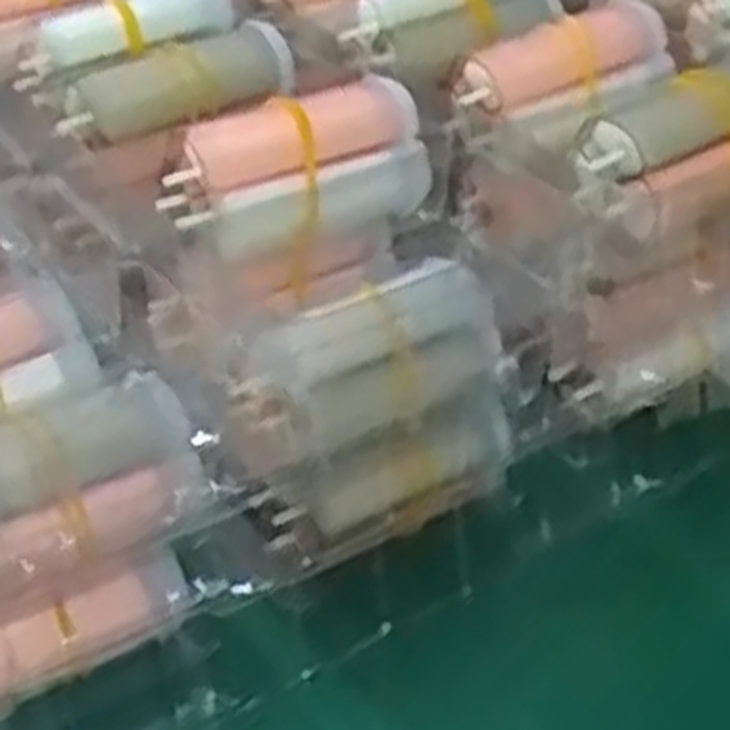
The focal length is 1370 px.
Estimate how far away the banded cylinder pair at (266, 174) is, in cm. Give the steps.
Edge pixels: (155, 204), (418, 131)
Physical size ~ 6.9 cm
Size in pixels = sqrt((418 - 155)**2 + (204 - 131)**2) = 273 px
Depth = focal length * physical size / size in pixels = 1370 * 6.9 / 273 = 34.6 cm
